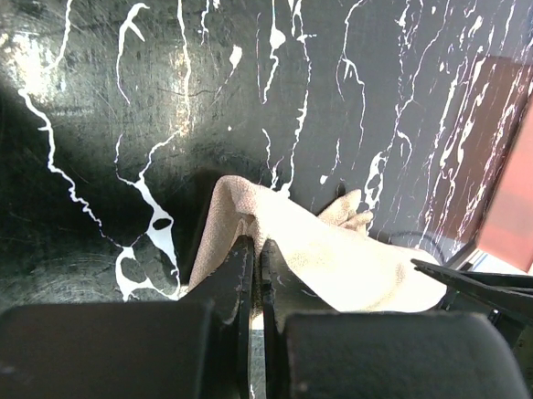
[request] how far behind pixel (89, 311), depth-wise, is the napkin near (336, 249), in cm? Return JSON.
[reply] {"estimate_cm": 17.3}
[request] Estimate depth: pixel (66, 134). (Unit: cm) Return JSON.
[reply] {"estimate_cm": 9.6}
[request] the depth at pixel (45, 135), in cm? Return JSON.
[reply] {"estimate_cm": 9.3}
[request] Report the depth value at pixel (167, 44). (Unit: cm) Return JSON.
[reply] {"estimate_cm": 10.7}
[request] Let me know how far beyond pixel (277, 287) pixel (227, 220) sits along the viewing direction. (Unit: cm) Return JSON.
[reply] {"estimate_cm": 5.3}
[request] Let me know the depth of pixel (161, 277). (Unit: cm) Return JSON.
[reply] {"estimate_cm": 14.0}
